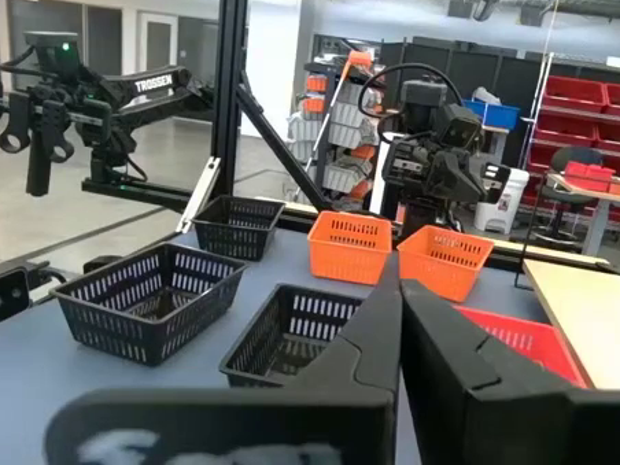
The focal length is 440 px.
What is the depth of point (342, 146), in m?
2.699
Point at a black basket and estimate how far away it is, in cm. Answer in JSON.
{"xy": [141, 325], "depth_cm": 36.6}
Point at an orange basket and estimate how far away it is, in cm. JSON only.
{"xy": [334, 253], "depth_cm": 59.5}
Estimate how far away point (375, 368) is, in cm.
6.2
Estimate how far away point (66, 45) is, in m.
0.637
